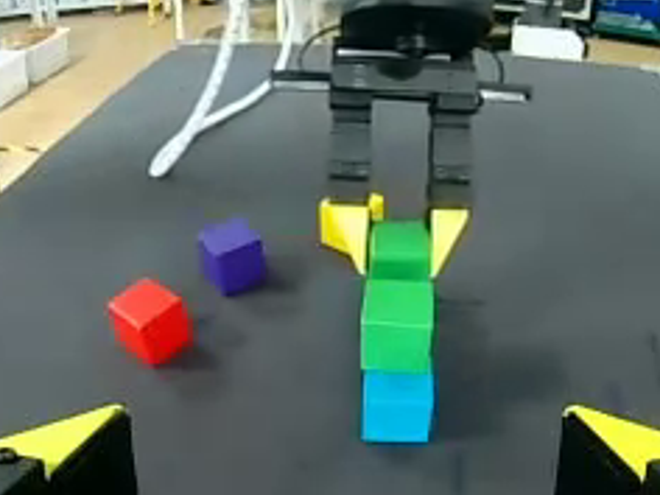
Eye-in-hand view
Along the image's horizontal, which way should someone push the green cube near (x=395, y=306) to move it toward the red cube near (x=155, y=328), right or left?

Left

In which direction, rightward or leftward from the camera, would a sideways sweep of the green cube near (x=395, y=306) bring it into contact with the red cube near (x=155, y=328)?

Leftward

